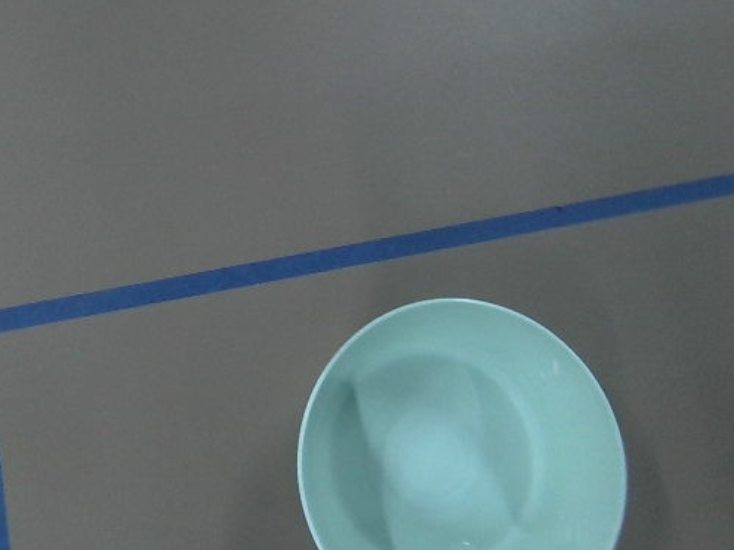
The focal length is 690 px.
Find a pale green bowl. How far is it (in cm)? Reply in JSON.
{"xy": [462, 456], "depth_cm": 29.6}
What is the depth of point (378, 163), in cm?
32.2
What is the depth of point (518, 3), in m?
0.342
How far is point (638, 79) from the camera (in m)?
0.338
